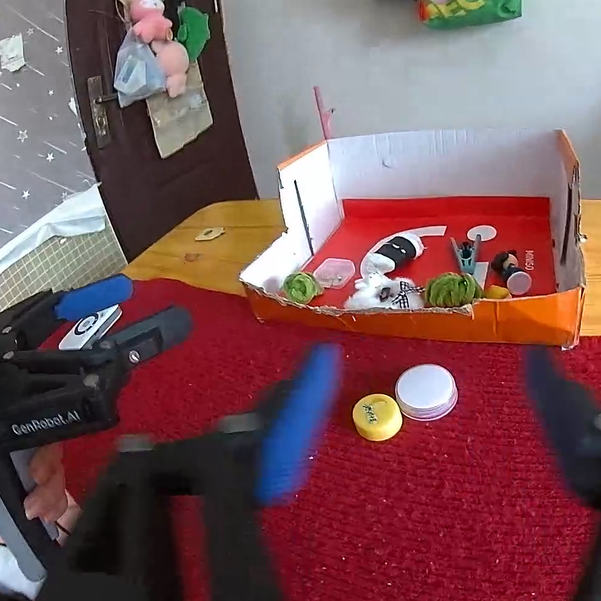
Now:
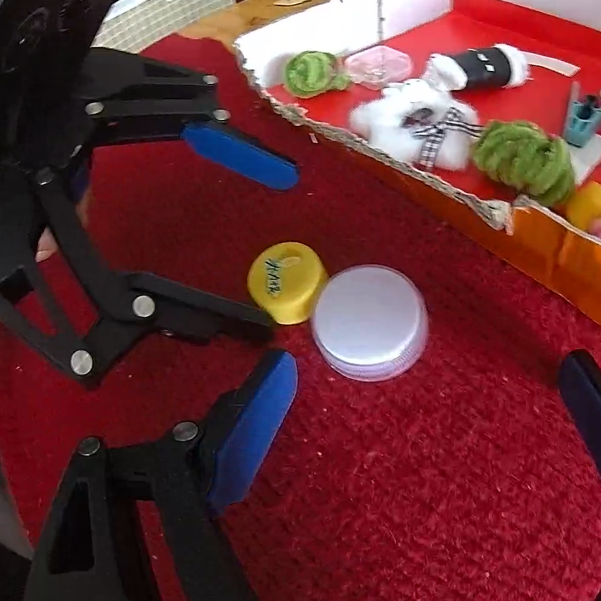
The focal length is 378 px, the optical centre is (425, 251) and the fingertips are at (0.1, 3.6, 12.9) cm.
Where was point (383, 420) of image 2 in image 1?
[463, 426]
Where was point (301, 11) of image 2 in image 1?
[265, 248]
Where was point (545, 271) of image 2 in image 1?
[492, 330]
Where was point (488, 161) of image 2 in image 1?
[438, 300]
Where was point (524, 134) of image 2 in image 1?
[450, 279]
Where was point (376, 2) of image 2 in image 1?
[305, 227]
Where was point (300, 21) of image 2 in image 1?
[268, 255]
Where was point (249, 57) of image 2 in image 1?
[260, 288]
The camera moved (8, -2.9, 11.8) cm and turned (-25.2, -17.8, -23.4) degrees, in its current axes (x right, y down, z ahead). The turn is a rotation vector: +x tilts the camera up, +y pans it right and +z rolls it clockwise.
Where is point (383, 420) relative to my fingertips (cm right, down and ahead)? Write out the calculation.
In image 1: (463, 426)
Lens distortion: large, but it has little effect on this depth
Corrected for the turn = (463, 426) rotated by (25.2, 17.8, 23.4) degrees = (538, 280)
Shift in x = 538 - 383 = 155 px
Pixels from centre = 538 - 425 = 113 px
Depth = (focal length · move right - pixels from centre · move ahead) / shift = (378 · 8 - 113 · 11.8) / 155 = (3024 - 1333.4) / 155 = 1690.6 / 155 = 10.9 cm
Right of the camera ≈ -1.3 cm
Down from the camera ≈ 5.3 cm
Offset = (right, down, depth) - fingertips = (-1.3, 5.3, 10.9) - (0.1, 3.6, 12.9) = (-1.4, 1.7, -2.0) cm
Is that point where the fingertips would close? maybe
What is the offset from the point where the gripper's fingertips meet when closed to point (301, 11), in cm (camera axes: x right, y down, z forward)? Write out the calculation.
In image 1: (265, 248)
Lens distortion: too large to triangulate
Depth ≈ 20.4 cm
Right of the camera ≈ -8.2 cm
Down from the camera ≈ -15.8 cm
Offset = (right, down, depth) - fingertips = (-8.2, -15.8, 20.4) - (0.1, 3.6, 12.9) = (-8.3, -19.4, 7.5) cm
Is that point where the fingertips would close? no
